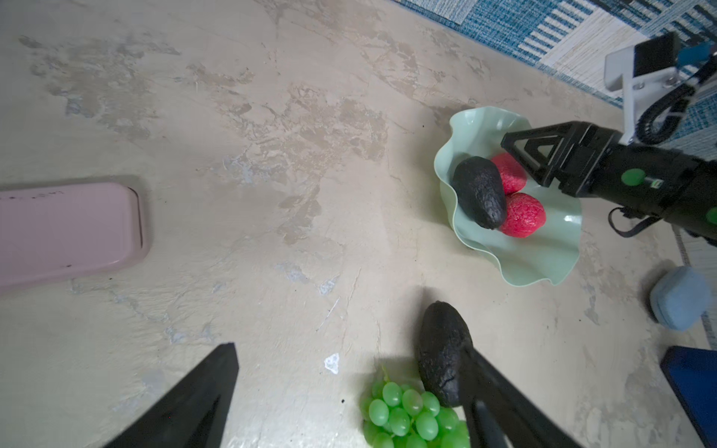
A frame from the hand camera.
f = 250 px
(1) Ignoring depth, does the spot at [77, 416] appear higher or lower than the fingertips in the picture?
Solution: In the picture, the spot at [77, 416] appears lower than the fingertips.
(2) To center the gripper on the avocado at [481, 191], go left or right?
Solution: Right for the avocado at [481, 191].
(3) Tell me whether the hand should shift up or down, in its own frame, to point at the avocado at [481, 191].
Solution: Shift down.
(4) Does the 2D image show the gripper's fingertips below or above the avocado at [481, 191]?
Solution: In the 2D image, the gripper's fingertips are below the avocado at [481, 191].
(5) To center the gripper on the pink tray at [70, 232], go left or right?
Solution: Left for the pink tray at [70, 232].
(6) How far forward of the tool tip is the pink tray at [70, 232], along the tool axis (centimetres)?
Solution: About 10.9 centimetres, forward only.
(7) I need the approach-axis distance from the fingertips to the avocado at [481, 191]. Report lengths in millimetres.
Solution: The avocado at [481, 191]: 233 millimetres.
